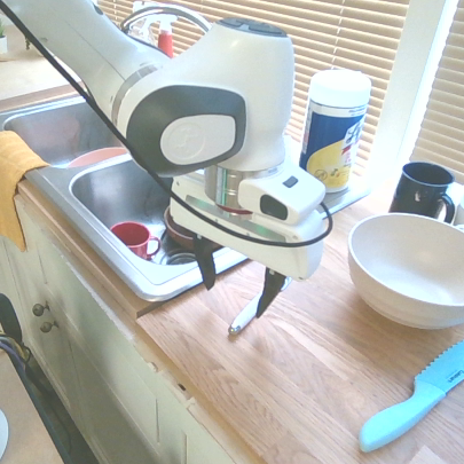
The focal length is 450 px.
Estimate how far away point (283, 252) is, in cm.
49.0
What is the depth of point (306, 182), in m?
0.469
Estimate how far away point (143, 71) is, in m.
0.404
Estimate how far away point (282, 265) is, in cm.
49.9
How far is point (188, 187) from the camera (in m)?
0.544
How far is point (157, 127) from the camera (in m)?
0.375
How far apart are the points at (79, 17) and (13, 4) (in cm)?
6.5
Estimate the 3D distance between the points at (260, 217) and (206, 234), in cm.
10.4
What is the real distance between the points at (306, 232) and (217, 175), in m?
0.107
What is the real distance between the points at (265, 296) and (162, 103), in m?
0.284
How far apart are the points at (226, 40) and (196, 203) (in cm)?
21.1
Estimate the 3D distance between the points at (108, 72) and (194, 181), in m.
0.158
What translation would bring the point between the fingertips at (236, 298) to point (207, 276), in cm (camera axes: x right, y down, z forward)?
-3.8, -2.9, 0.2
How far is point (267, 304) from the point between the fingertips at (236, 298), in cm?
6.2
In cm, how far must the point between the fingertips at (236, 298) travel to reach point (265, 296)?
6.5
